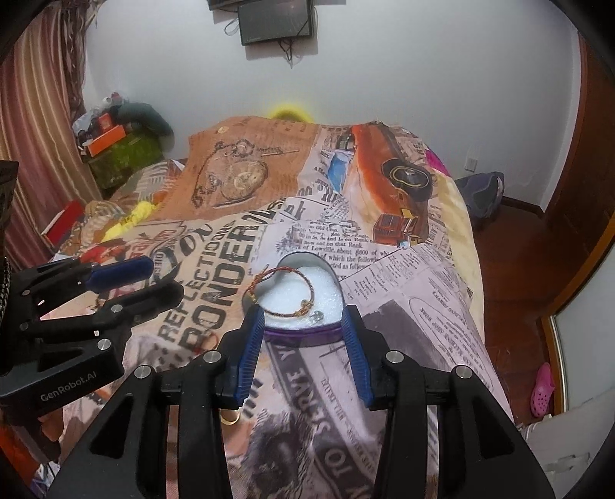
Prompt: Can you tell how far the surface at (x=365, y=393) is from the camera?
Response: Roughly 6.6 centimetres from the viewpoint.

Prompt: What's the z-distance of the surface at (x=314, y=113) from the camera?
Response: 119.7 centimetres from the camera.

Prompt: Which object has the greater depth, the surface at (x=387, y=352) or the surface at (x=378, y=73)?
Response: Looks like the surface at (x=378, y=73).

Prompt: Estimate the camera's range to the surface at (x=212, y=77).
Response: Looks like 107.8 centimetres.

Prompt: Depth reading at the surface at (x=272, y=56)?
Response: Approximately 96.3 centimetres.

